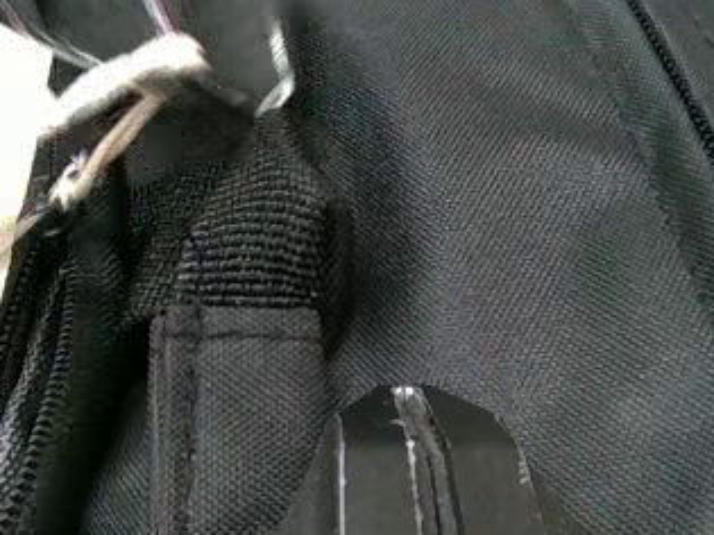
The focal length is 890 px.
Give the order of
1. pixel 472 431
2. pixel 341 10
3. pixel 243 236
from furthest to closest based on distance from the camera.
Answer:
1. pixel 341 10
2. pixel 243 236
3. pixel 472 431

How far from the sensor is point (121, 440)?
0.312ft

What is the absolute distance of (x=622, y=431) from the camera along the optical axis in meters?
0.093

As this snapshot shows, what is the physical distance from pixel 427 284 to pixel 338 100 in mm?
41

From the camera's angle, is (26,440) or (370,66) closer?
(26,440)

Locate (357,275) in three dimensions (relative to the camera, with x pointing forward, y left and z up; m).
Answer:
(0.108, 0.000, -0.001)

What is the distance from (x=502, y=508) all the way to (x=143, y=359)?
0.051m

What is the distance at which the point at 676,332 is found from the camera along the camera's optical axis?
0.348 feet

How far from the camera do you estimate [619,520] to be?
0.283 ft

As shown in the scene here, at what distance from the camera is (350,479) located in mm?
67

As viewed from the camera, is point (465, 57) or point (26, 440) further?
point (465, 57)

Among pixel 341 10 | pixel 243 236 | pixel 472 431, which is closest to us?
pixel 472 431

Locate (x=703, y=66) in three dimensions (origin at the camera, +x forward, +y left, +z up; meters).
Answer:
(0.130, -0.049, 0.028)

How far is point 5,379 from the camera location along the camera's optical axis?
3.78 inches

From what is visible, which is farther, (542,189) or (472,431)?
(542,189)

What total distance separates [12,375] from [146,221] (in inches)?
1.28

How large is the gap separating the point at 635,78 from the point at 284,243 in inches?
2.35

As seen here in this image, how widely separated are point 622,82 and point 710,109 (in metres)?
0.014

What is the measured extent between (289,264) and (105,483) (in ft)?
0.104

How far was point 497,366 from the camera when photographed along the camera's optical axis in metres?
0.099

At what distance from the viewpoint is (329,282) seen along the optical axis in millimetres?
106

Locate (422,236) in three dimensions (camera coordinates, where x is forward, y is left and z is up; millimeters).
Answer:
(110, -8, 4)

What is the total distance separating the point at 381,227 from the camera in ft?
0.364
